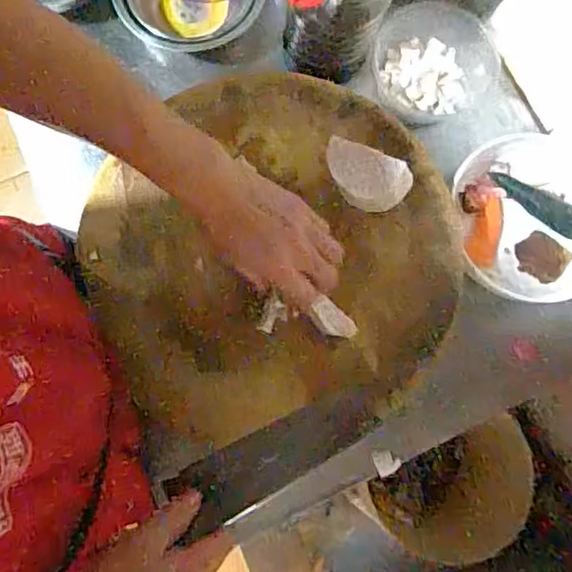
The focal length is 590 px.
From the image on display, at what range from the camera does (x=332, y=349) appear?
0.604 metres

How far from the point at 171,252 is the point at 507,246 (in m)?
0.396

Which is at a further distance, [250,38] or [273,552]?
[273,552]

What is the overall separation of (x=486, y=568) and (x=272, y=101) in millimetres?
916

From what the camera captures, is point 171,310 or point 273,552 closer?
point 171,310

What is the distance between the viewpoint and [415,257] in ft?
2.037

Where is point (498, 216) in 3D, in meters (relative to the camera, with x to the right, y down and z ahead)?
(0.252, -0.085, 0.720)

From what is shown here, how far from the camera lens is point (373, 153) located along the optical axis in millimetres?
587

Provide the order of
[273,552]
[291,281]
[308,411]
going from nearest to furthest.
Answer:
[291,281] < [308,411] < [273,552]

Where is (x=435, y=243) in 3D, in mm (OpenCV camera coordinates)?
(152, -45, 619)

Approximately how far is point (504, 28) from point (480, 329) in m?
0.408

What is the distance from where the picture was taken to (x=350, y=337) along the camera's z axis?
1.990ft

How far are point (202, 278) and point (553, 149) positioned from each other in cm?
45.3

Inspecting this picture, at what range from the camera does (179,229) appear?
23.71 inches

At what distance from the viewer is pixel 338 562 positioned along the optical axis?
1502mm

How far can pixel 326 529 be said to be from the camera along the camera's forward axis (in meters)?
1.544

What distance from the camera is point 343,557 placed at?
4.948 feet

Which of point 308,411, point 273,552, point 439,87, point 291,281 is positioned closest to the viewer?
point 291,281

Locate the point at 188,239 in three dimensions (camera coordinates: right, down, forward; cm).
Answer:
(-10.1, -4.9, 60.3)

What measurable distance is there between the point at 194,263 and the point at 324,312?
0.139 meters

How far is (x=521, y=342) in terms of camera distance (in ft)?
2.832

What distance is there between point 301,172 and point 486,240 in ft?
0.806

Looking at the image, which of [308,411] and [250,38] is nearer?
[308,411]
